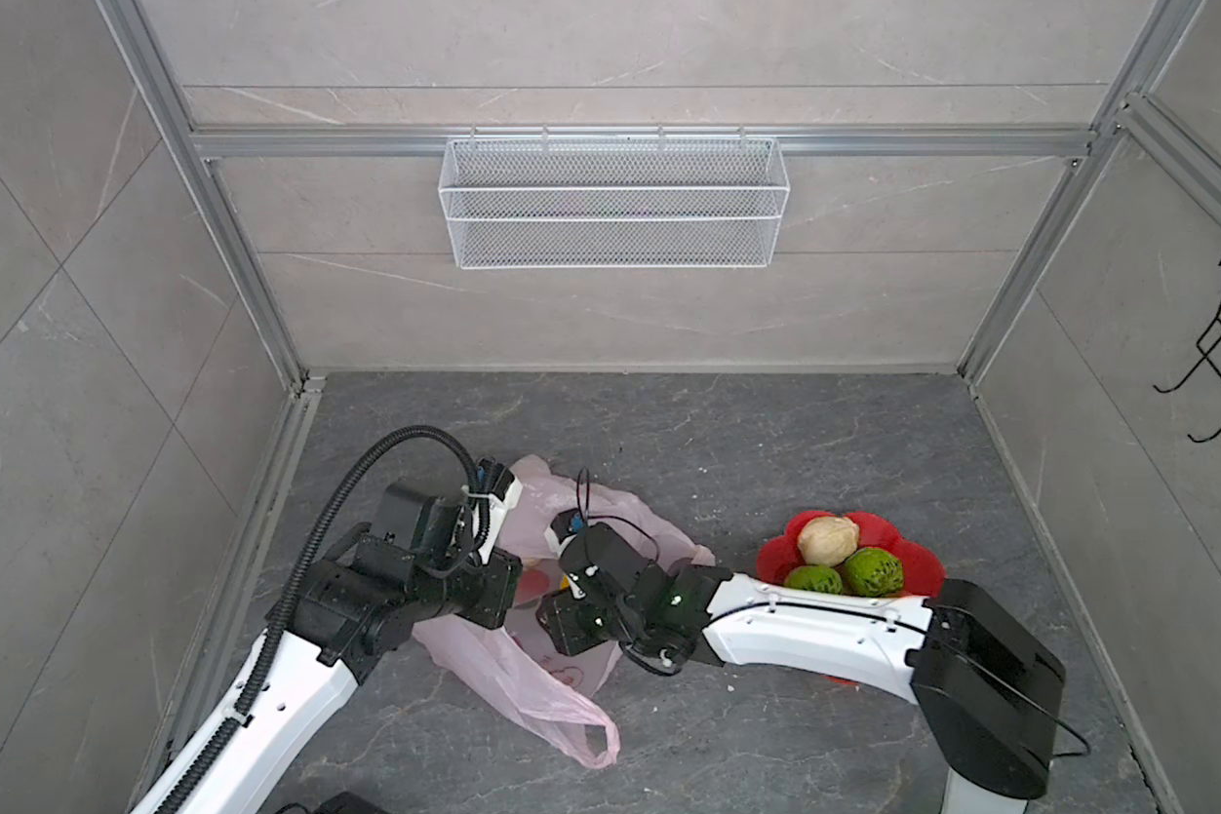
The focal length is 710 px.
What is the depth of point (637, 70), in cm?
87.6
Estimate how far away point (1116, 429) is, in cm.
95.6
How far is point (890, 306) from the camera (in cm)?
116.9
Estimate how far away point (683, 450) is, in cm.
113.1
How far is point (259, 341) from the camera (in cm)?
117.1
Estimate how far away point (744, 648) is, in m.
0.588
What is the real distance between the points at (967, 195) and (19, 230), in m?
1.164
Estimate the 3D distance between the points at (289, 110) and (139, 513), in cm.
54.0
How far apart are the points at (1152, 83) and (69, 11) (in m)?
1.275
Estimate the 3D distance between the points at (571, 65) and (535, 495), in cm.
52.9
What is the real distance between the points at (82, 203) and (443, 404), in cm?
54.8
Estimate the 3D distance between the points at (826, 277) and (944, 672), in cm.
78.7
